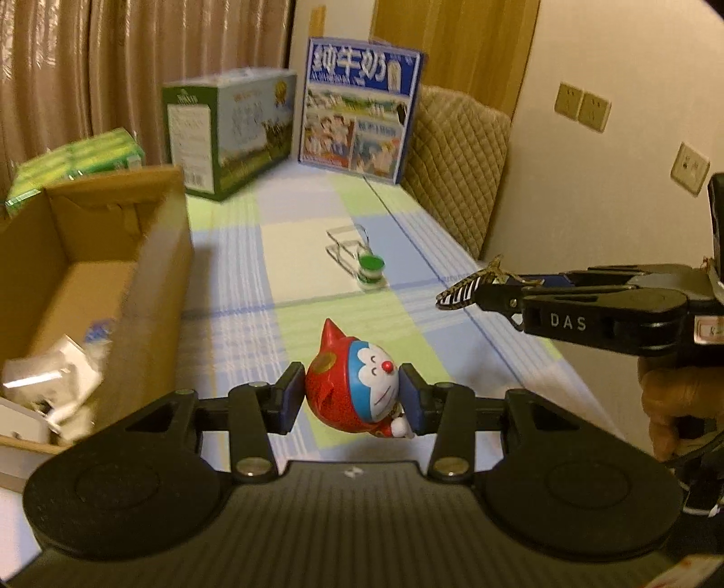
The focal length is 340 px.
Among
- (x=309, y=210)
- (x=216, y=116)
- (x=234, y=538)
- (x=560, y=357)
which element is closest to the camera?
(x=234, y=538)

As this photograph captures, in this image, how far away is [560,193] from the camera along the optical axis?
0.770m

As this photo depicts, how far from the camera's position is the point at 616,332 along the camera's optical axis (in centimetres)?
10.6

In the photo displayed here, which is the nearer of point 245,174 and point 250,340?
point 250,340

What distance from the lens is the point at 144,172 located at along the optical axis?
31.9 centimetres

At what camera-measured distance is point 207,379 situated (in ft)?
0.936

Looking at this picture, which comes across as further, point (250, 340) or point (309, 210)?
point (309, 210)

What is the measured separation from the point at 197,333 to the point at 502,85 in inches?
37.84

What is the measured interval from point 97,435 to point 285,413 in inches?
2.41

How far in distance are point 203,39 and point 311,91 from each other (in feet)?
3.016

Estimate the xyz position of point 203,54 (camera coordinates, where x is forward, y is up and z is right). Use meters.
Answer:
(1.050, 0.969, -0.620)

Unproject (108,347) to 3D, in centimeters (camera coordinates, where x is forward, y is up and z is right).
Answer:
(14.4, -3.2, -13.1)

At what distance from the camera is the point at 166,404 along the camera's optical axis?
0.083 metres

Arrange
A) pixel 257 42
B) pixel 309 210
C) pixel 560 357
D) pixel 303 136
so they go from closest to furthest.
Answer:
1. pixel 560 357
2. pixel 309 210
3. pixel 303 136
4. pixel 257 42

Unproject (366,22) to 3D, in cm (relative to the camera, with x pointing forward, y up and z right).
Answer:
(58.5, 59.5, 2.9)

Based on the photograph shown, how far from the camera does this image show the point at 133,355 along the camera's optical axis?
17.9 centimetres

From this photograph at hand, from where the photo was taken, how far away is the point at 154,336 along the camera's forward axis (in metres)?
0.227

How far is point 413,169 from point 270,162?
342 mm

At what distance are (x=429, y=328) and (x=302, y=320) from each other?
14.2 centimetres

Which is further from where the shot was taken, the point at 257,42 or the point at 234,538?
the point at 257,42

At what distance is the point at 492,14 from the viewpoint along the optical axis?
23.83 inches

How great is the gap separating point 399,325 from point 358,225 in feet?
0.694

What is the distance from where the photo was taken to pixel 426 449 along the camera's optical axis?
26.0 cm
